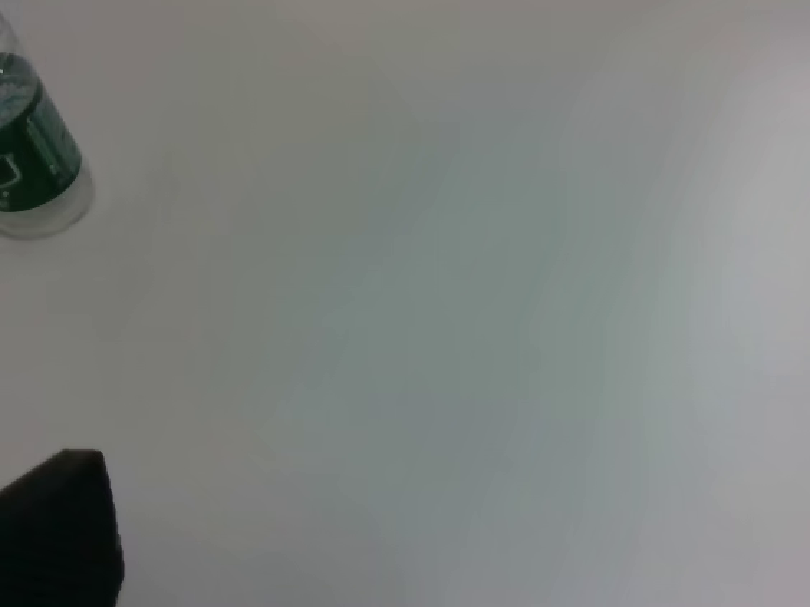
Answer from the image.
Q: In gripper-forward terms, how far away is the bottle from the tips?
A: It's 26.0 cm.
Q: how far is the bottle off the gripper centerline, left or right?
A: For the bottle: 17.5 cm to the left.
